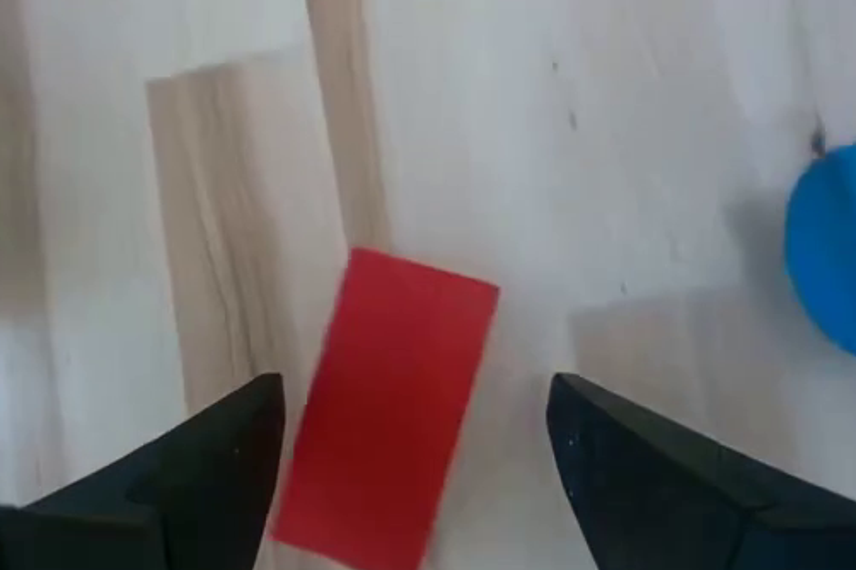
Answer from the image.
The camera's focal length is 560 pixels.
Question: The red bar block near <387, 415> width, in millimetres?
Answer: Probably around 29 mm.

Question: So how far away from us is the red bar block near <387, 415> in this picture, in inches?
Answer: 4.1 in, roughly.

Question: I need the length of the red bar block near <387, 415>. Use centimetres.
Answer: I'd say 5.8 cm.

